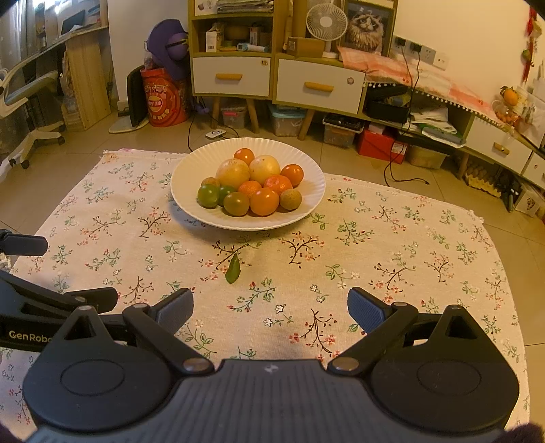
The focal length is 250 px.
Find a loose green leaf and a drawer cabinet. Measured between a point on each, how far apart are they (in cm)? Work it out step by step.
Loose green leaf: pixel (233, 271), depth ≈ 27.8 cm
Drawer cabinet: pixel (272, 78), depth ≈ 92.8 cm
Difference across the image ≈ 69.2 cm
Depth difference = 92.8 − 27.8 = 65.0 cm
Straight-line distance = √(difference across the image² + depth difference²) = √(69.2² + 65.0²) = 94.9 cm
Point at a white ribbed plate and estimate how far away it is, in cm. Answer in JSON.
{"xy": [190, 170], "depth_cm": 35.2}
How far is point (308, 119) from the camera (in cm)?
106.9
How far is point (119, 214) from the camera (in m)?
0.327
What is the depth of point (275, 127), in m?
1.140
